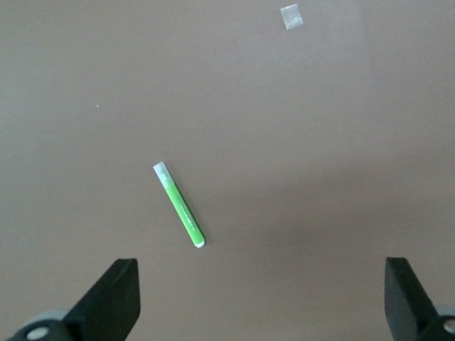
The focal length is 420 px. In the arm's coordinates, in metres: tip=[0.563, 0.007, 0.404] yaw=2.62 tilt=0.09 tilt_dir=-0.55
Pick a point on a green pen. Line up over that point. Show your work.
Green pen: pixel (178, 207)
Where the gripper would land: (308, 128)
Gap right in the picture ≈ -0.183 m
Gap up in the picture ≈ -0.107 m
Picture right, in the arm's axes = (cos(yaw), sin(yaw)) = (cos(2.62), sin(2.62)) = (-0.867, 0.498)
Picture up, in the arm's axes = (-sin(yaw), cos(yaw)) = (-0.498, -0.867)
Move = gap right × picture right + gap up × picture up = -0.183 × (-0.867, 0.498) + (-0.107) × (-0.498, -0.867) = (0.212, 0.002) m
New position = tip + move = (0.563, 0.007) + (0.212, 0.002) = (0.775, 0.009) m
Length of the move = √(0.212² + 0.002²) = 0.212 m
Lined up already (within 0.02 m)? 0.212 ≥ 0.02, so no
